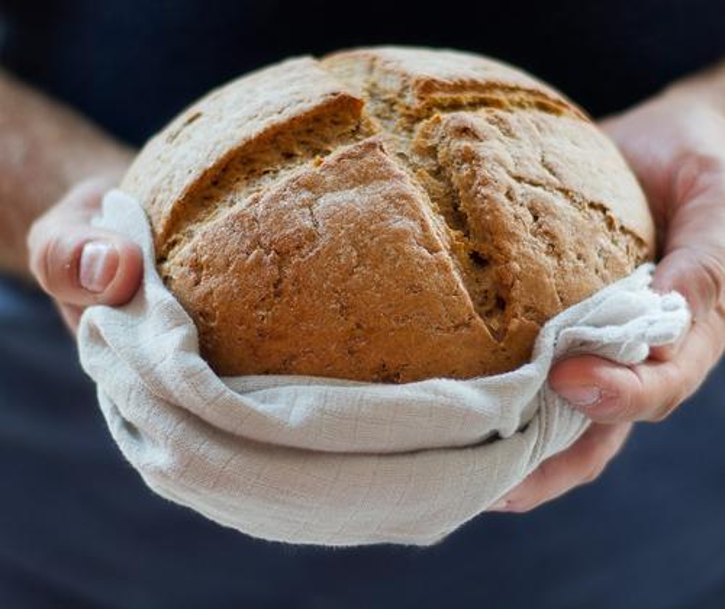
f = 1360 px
From where the picture was taken, the white linen cloth at (340,422) is about 51.8 cm away.
